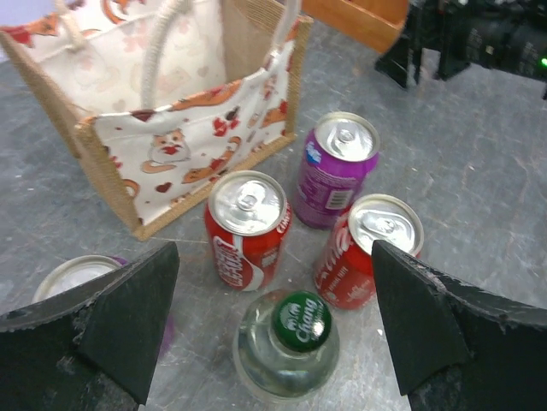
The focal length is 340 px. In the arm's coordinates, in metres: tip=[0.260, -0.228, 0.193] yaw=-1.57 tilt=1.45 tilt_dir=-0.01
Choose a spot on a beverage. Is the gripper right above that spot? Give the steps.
Beverage: pixel (287, 340)
Spot straight below the gripper: (262, 335)
Offset right in the image: about 0.007 m
Offset up in the image: about -0.036 m
Image right, in the arm's axes = (cos(yaw), sin(yaw)) = (cos(-1.57), sin(-1.57)) = (0.001, -1.000)
Image up, in the arm's axes = (-sin(yaw), cos(yaw)) = (1.000, 0.001)
Move = offset right * image right + offset up * image up = 0.007 * (0.001, -1.000) + (-0.036) * (1.000, 0.001) = (-0.036, -0.007) m
Target = tip + move = (0.260, -0.228) + (-0.036, -0.007) = (0.224, -0.235) m
Length of the move = sqrt((-0.036)^2 + (-0.007)^2) = 0.037 m
Lined up (within 0.02 m)? 0.037 >= 0.02, so no
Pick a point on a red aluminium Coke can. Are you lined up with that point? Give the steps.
Red aluminium Coke can: pixel (248, 218)
Spot straight below the gripper: (262, 335)
Offset right in the image: about -0.013 m
Offset up in the image: about 0.053 m
Image right, in the arm's axes = (cos(yaw), sin(yaw)) = (cos(-1.57), sin(-1.57)) = (0.001, -1.000)
Image up, in the arm's axes = (-sin(yaw), cos(yaw)) = (1.000, 0.001)
Move = offset right * image right + offset up * image up = -0.013 * (0.001, -1.000) + 0.053 * (1.000, 0.001) = (0.053, 0.013) m
Target = tip + move = (0.260, -0.228) + (0.053, 0.013) = (0.313, -0.215) m
Length of the move = sqrt(0.053^2 + 0.013^2) = 0.055 m
Lined up (within 0.02 m)? 0.055 >= 0.02, so no
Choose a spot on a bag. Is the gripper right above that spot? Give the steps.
Bag: pixel (107, 64)
Spot straight below the gripper: (262, 335)
Offset right in the image: about -0.161 m
Offset up in the image: about 0.233 m
Image right, in the arm's axes = (cos(yaw), sin(yaw)) = (cos(-1.57), sin(-1.57)) = (0.001, -1.000)
Image up, in the arm's axes = (-sin(yaw), cos(yaw)) = (1.000, 0.001)
Move = offset right * image right + offset up * image up = -0.161 * (0.001, -1.000) + 0.233 * (1.000, 0.001) = (0.233, 0.161) m
Target = tip + move = (0.260, -0.228) + (0.233, 0.161) = (0.493, -0.067) m
Length of the move = sqrt(0.233^2 + 0.161^2) = 0.283 m
Lined up (within 0.02 m)? 0.283 >= 0.02, so no
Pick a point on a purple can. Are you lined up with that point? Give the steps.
Purple can: pixel (343, 145)
Spot straight below the gripper: (262, 335)
Offset right in the image: about 0.062 m
Offset up in the image: about 0.125 m
Image right, in the arm's axes = (cos(yaw), sin(yaw)) = (cos(-1.57), sin(-1.57)) = (0.001, -1.000)
Image up, in the arm's axes = (-sin(yaw), cos(yaw)) = (1.000, 0.001)
Move = offset right * image right + offset up * image up = 0.062 * (0.001, -1.000) + 0.125 * (1.000, 0.001) = (0.125, -0.062) m
Target = tip + move = (0.260, -0.228) + (0.125, -0.062) = (0.385, -0.290) m
Length of the move = sqrt(0.125^2 + (-0.062)^2) = 0.140 m
Lined up (within 0.02 m)? 0.140 >= 0.02, so no
